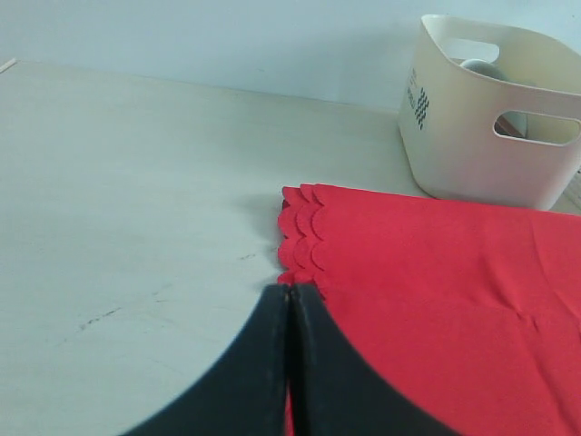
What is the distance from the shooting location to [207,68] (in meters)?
0.64

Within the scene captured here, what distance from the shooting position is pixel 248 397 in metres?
0.07

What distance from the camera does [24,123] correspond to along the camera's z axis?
0.50 meters

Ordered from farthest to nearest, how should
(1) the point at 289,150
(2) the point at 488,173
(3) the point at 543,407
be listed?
(1) the point at 289,150 → (2) the point at 488,173 → (3) the point at 543,407

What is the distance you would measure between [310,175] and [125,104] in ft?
0.86

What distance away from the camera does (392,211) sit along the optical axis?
1.399 ft

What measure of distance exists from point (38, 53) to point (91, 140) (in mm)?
242

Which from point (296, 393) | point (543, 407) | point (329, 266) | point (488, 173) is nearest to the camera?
point (296, 393)

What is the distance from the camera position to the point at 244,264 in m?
0.37

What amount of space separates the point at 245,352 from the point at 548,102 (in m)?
0.40

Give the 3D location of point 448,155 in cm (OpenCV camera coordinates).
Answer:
(15.9, -4.2, 44.8)

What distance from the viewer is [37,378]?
0.27 m

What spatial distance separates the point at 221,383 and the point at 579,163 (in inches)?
18.49

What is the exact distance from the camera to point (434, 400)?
0.28 meters

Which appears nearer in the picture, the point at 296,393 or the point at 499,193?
the point at 296,393

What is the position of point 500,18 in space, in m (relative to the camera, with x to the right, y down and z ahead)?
(0.279, -0.236, 0.594)

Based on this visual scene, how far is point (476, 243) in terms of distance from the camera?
0.41 m

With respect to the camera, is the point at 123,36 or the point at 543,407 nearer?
the point at 543,407

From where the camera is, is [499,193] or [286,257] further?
[499,193]

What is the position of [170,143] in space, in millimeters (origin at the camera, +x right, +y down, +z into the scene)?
(-134, -61, 507)

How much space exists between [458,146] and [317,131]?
0.20 meters

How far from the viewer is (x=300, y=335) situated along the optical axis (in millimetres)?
90

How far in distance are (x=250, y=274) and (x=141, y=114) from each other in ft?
0.97
